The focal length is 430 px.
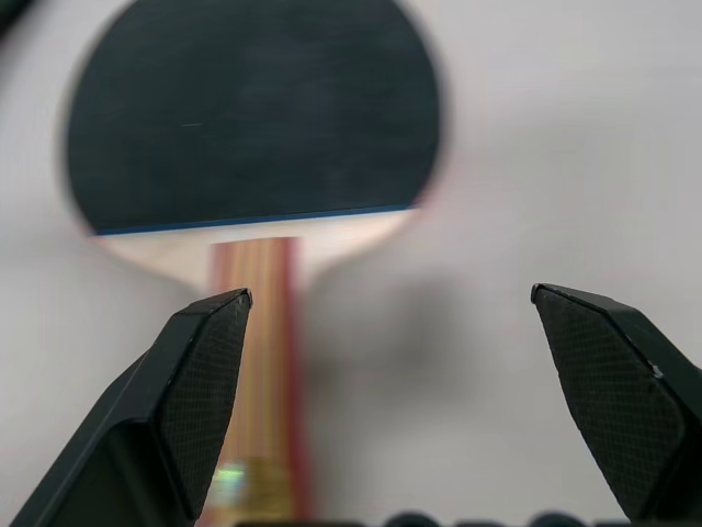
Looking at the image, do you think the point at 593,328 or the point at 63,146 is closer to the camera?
the point at 593,328

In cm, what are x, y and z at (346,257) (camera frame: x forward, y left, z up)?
(16.4, 0.0, 0.3)

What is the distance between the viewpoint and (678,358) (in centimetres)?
6.7

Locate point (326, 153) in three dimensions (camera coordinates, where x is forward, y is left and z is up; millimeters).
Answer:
(167, 7, 43)

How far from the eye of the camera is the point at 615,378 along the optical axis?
7.3 cm

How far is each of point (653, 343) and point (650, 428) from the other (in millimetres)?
14

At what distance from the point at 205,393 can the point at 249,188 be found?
0.337 feet

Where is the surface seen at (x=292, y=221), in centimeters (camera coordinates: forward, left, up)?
(15.9, 1.9, 1.6)

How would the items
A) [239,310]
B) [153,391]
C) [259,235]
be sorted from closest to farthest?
1. [153,391]
2. [239,310]
3. [259,235]

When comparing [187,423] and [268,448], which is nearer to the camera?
[187,423]

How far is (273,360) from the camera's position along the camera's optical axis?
13.1 cm

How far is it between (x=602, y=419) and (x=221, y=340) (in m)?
0.071

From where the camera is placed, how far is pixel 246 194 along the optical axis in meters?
0.163

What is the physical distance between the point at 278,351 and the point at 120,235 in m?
0.078

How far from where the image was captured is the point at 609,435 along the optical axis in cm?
7.5

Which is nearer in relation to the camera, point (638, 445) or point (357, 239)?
point (638, 445)

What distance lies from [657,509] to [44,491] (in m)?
0.084

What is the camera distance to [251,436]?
0.118 m

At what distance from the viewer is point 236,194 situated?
163 mm

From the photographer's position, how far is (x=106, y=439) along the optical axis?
0.056m

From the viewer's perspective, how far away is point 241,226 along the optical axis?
0.518 feet

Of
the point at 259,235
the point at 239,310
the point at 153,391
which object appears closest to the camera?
the point at 153,391
